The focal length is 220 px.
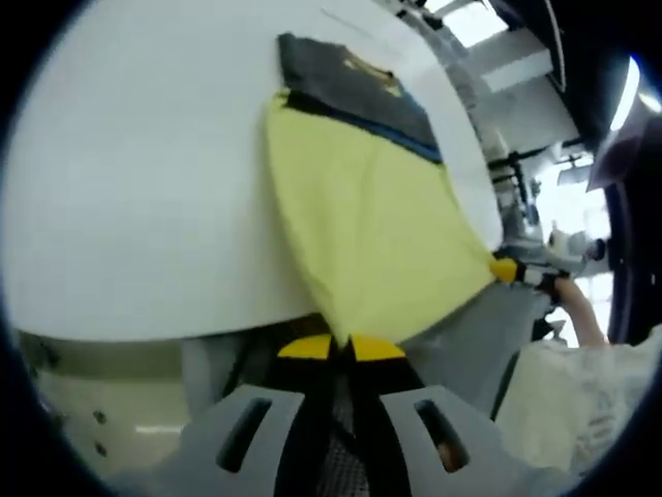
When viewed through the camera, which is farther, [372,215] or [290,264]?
[372,215]

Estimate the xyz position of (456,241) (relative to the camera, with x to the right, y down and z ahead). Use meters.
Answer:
(0.171, 0.001, 0.291)

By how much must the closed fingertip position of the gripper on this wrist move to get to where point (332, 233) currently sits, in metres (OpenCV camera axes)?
(-0.003, -0.056, 0.036)

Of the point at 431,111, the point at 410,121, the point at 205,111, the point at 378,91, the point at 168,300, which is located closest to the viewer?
the point at 168,300

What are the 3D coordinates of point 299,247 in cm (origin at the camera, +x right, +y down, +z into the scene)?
(-2.8, 0.5, 15.1)

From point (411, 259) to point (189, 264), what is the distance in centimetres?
19.7

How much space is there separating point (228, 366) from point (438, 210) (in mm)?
300

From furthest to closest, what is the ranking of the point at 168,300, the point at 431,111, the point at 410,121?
1. the point at 431,111
2. the point at 410,121
3. the point at 168,300

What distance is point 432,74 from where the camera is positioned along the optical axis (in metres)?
0.58

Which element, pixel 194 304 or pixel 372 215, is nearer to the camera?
pixel 194 304

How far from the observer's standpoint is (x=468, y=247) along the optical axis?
31.4 centimetres

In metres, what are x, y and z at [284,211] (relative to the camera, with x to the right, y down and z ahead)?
(-0.041, -0.022, 0.159)

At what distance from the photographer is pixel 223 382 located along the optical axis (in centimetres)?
12.3

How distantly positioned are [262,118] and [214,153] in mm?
60

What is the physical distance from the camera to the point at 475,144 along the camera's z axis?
2.144ft

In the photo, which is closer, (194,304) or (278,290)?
(194,304)

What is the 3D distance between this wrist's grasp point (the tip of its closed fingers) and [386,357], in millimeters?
41

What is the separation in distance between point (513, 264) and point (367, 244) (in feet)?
0.95

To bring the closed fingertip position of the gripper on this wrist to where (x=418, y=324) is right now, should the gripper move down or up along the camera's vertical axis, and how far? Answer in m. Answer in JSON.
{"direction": "down", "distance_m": 0.026}

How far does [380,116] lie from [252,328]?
30.6 cm

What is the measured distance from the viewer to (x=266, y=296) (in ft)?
0.53

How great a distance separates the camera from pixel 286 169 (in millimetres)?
161

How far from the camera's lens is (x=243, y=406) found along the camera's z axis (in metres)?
0.06

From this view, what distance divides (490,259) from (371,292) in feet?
0.95

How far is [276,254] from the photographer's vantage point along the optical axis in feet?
0.56

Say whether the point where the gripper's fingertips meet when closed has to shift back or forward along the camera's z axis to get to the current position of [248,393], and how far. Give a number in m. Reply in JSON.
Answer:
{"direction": "back", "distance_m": 0.062}

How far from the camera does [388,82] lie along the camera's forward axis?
0.33 meters
